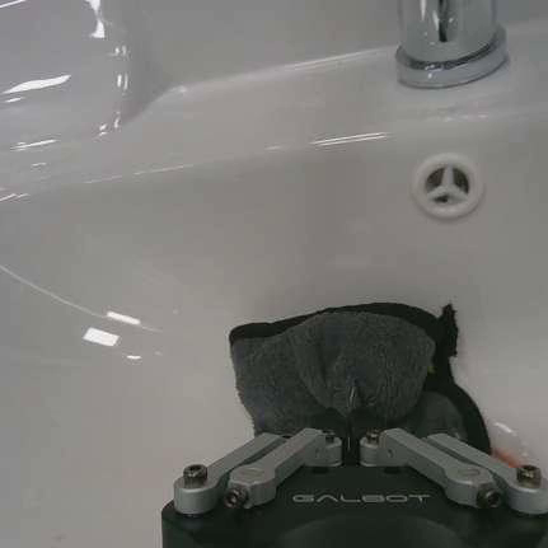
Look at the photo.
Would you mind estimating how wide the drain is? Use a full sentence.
For the drain, the width is 3.0 cm.
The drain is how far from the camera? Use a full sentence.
The picture puts the drain at a depth of 21.4 cm.
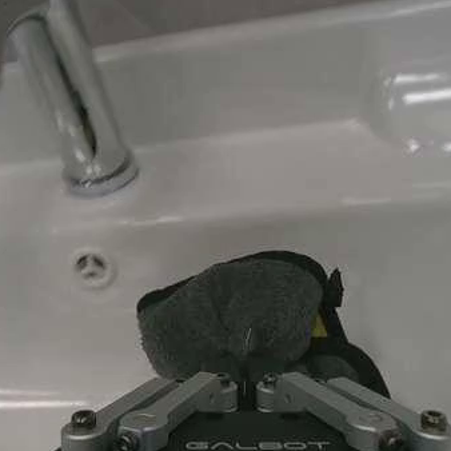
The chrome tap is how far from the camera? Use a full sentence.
The picture puts the chrome tap at a depth of 24.6 cm.
